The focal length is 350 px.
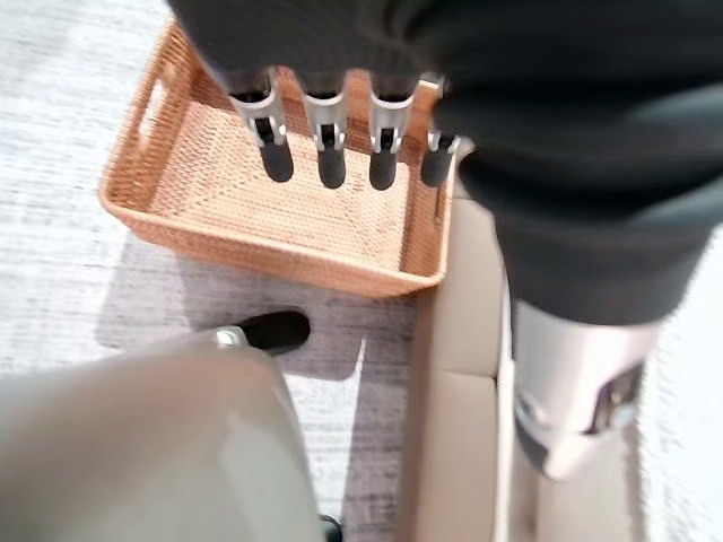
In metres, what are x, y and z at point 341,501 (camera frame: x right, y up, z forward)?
(-0.047, -0.355, 0.587)

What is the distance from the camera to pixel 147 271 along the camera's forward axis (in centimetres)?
58.8

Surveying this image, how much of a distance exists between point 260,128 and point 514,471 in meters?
0.391

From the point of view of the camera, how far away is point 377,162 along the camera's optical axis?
169mm

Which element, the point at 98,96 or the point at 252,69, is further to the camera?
the point at 98,96

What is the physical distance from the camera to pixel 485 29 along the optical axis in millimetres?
49

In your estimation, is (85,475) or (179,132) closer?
(85,475)

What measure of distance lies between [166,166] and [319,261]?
0.280 meters

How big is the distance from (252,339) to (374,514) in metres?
0.359

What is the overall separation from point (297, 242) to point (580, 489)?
439 millimetres

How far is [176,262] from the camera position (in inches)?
23.57

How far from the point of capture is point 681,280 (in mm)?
61

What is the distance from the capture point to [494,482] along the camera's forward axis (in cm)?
37.4

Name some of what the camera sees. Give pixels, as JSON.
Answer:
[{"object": "basket", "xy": [282, 215]}]

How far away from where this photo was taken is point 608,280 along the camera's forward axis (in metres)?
0.063

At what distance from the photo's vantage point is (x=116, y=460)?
0.554ft

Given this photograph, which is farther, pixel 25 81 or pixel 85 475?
pixel 25 81

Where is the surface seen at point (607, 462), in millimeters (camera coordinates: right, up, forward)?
(199, -146, 296)
